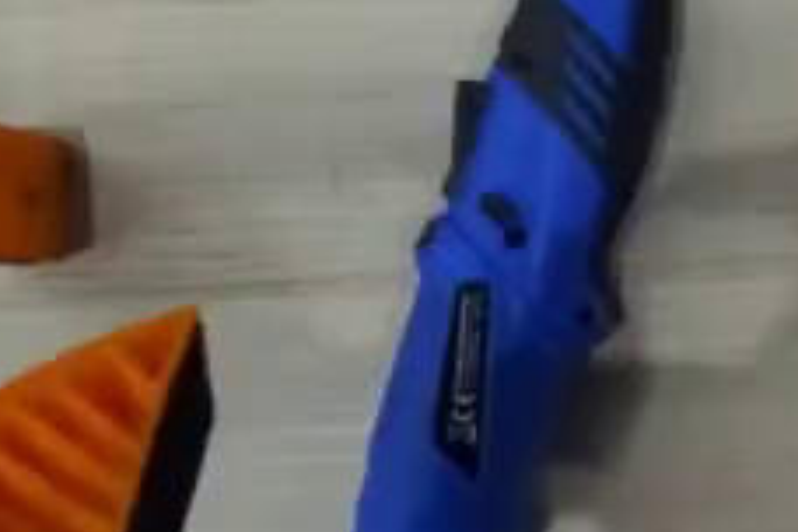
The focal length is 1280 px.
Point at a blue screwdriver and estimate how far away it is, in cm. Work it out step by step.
Pixel: (558, 120)
Edges: (418, 283), (615, 331)
Size in the image = √((615 − 418)² + (331 − 283)²) = 203 px
True size ≈ 5.6 cm
Distance = focal length × true size ÷ size in the image = 1280 × 5.6 ÷ 203 = 35.3 cm
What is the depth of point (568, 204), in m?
0.34
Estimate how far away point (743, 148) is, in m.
0.37
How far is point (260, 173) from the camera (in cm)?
38.7
